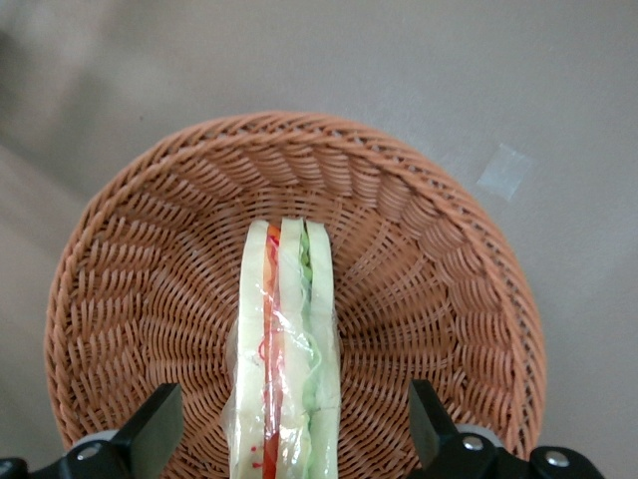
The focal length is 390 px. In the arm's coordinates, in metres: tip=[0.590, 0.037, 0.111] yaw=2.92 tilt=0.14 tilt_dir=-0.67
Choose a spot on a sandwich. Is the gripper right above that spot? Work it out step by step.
Sandwich: at (284, 349)
Where the gripper would land: (302, 349)
Gap right in the image ≈ -0.008 m
Gap up in the image ≈ 0.000 m
Image right, in the arm's axes = (cos(yaw), sin(yaw)) = (cos(2.92), sin(2.92)) = (-0.976, 0.220)
Image up, in the arm's axes = (-sin(yaw), cos(yaw)) = (-0.220, -0.976)
Move = gap right · image right + gap up · image up = -0.008 · (-0.976, 0.220) + 0.000 · (-0.220, -0.976) = (0.008, -0.002) m
Goal = tip + move = (0.590, 0.037) + (0.008, -0.002) = (0.598, 0.035) m
Length of the move = √(0.008² + (-0.002)²) = 0.008 m
Lined up (within 0.02 m)? 0.008 < 0.02, so yes
